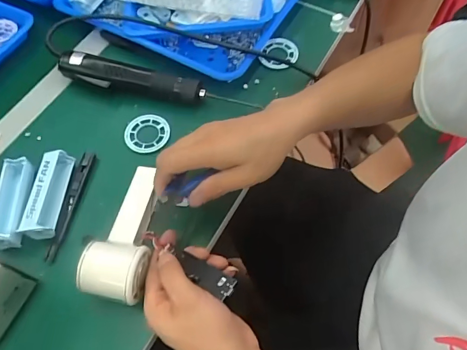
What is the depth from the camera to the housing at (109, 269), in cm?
39.9
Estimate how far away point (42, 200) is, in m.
0.434
